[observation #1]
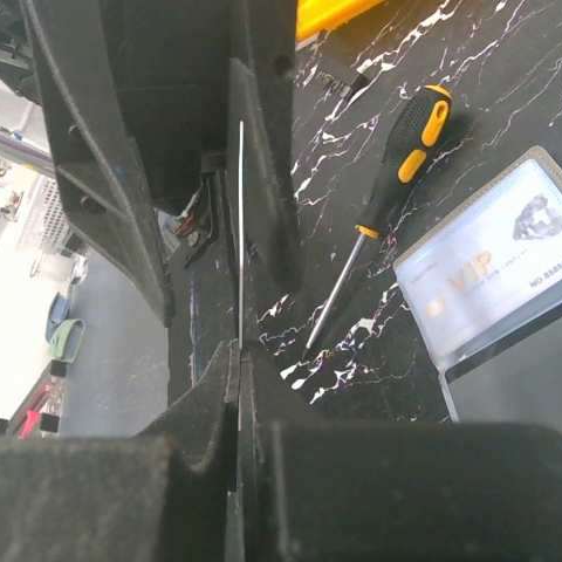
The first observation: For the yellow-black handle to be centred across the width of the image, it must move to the left.
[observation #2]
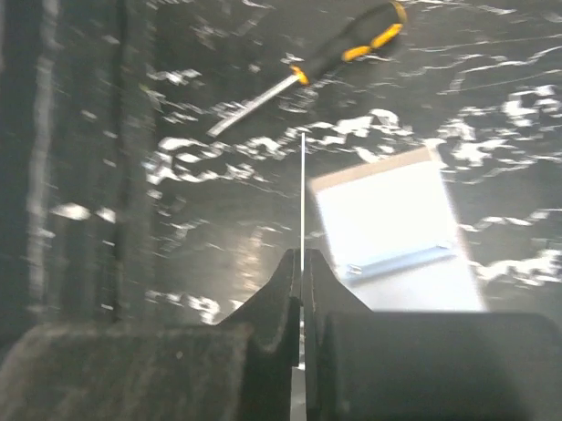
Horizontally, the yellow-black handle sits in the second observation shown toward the right.
